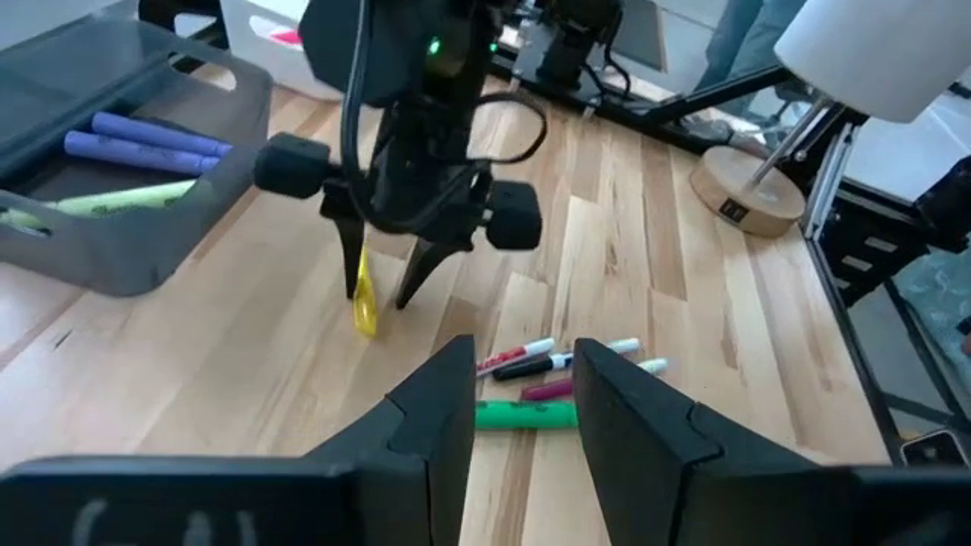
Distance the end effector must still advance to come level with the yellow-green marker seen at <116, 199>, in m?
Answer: 0.243 metres
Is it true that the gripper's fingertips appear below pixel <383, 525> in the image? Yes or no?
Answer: no
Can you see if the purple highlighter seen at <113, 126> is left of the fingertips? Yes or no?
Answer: yes
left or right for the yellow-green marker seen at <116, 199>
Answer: left
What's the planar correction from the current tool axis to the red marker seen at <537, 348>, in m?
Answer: 0.027 metres right, 0.126 metres down
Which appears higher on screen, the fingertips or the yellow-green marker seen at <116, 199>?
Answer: the yellow-green marker seen at <116, 199>
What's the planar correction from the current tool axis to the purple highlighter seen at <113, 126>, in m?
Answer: 0.310 metres left, 0.036 metres up
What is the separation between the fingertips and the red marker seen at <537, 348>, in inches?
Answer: 10.8 inches
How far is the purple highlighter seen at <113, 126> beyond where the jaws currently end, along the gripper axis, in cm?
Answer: 30.6 centimetres
